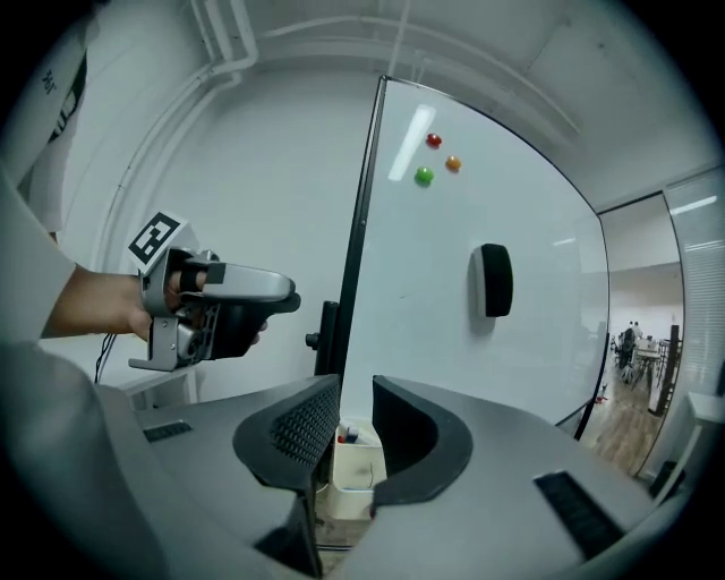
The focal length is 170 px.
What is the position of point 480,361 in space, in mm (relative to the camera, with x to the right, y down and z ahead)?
(213, 130, 257)

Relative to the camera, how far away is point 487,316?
24.7 cm

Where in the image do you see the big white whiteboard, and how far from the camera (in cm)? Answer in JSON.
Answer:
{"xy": [431, 284], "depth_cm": 24.8}

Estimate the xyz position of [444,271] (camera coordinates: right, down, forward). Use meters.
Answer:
(0.130, -0.029, 0.252)

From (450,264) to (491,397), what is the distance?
0.279 meters

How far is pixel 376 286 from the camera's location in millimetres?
238

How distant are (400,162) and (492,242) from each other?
0.219 m

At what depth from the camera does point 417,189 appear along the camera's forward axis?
0.827 feet

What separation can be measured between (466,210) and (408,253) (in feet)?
0.483

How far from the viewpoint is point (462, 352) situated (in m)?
0.252

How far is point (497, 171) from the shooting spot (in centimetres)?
28.0

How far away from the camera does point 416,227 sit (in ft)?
0.817

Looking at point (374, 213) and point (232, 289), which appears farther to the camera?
point (374, 213)

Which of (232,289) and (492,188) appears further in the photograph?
(492,188)

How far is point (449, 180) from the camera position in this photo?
0.260m

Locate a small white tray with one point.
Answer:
(357, 468)

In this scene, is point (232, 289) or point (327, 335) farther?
point (327, 335)

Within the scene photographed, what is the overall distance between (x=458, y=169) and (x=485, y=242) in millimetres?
153

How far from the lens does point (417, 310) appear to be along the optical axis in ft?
0.802
